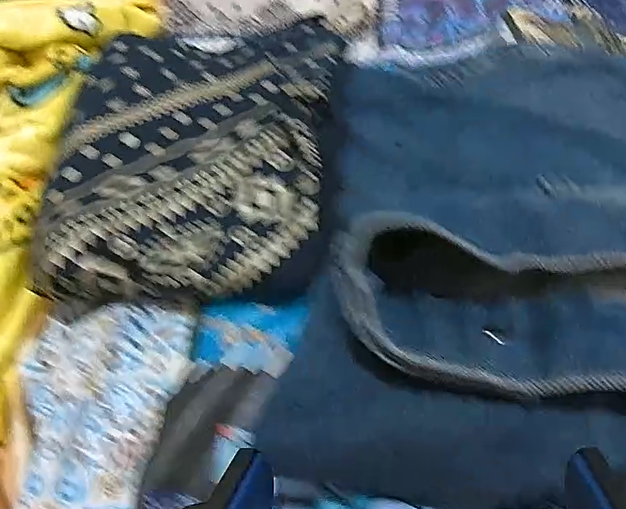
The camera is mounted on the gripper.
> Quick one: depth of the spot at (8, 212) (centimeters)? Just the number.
28.8
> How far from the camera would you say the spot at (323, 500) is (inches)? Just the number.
6.7
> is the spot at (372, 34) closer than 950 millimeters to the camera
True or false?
true
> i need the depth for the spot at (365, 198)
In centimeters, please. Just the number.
23.3
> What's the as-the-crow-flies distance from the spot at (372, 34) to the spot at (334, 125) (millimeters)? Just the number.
204
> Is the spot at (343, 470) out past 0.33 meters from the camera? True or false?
false
